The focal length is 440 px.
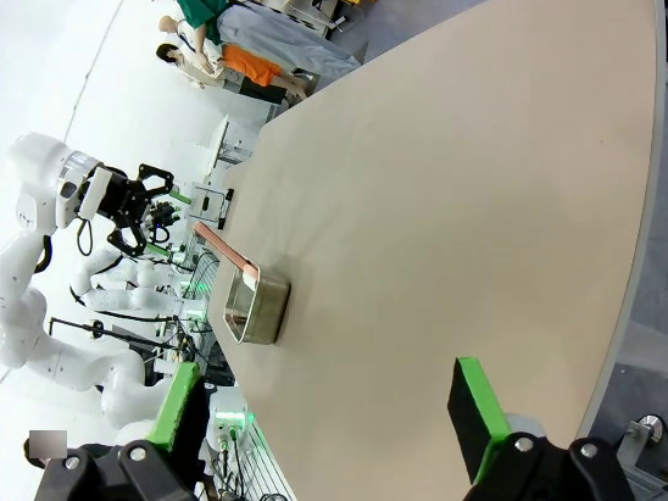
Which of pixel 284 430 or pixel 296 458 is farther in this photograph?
pixel 284 430

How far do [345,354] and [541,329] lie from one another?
0.259 metres

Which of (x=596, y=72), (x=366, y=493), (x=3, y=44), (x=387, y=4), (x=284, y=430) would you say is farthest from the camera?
(x=3, y=44)

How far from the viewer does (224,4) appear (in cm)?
214.9

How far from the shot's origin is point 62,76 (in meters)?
3.987

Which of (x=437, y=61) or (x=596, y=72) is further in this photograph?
(x=437, y=61)

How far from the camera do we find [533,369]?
257 millimetres

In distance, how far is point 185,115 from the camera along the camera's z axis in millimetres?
4732

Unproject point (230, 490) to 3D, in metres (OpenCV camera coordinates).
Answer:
(-0.288, 0.667, 1.083)

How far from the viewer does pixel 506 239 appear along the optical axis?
0.311m

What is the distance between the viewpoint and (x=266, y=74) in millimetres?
3869

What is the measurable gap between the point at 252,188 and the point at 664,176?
43.45 inches

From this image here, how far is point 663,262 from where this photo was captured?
2.874 ft

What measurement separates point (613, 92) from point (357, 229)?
1.121 ft

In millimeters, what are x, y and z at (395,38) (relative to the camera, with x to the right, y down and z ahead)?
(413, -1431, 2731)

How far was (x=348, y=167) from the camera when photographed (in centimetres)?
61.2

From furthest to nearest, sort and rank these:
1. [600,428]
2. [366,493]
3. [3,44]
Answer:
[3,44], [600,428], [366,493]

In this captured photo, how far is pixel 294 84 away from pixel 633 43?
420.9 centimetres

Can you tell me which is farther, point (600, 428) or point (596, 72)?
point (600, 428)

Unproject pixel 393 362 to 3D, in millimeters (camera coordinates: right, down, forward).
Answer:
(54, 103, 397)

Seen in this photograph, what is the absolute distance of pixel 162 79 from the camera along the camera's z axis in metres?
4.566

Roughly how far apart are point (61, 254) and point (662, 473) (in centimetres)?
488.9

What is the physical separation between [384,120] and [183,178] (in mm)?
4631
